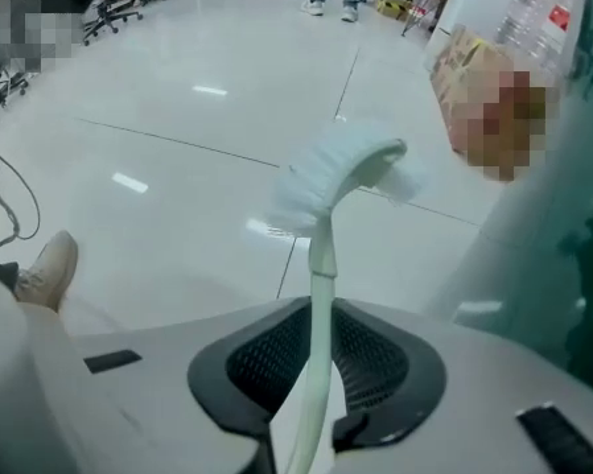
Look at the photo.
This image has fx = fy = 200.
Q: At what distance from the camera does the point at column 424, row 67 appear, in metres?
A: roughly 0.696 metres
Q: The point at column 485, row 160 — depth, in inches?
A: roughly 17.4 inches
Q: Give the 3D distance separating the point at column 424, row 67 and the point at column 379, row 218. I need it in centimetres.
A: roughly 104.2 centimetres
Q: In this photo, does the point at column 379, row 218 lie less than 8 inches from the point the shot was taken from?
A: nope
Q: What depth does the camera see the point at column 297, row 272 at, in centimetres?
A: roughly 36.5 centimetres
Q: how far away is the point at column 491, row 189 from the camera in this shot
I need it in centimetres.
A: roughly 42.3 centimetres
